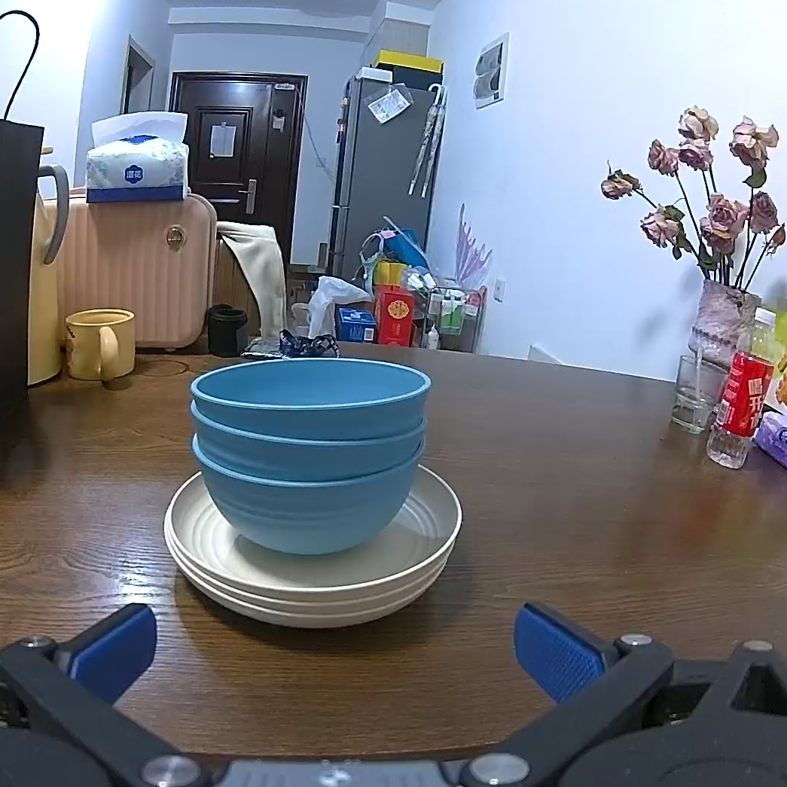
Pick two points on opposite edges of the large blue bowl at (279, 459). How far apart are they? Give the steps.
True size: about 12.6 cm
Edge pixels: (196, 438), (412, 455)
Size in pixels = sqrt((412 - 196)^2 + (455 - 438)^2) = 217 px
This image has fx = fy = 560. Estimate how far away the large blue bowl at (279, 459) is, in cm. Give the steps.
Depth = focal length * true size / size in pixels = 560 * 12.6 / 217 = 32.5 cm
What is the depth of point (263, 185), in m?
4.669
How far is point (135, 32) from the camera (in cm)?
284.4
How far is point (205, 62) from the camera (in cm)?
401.7
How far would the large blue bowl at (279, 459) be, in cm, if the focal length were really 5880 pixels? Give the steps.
Depth = focal length * true size / size in pixels = 5880 * 12.6 / 217 = 341.4 cm
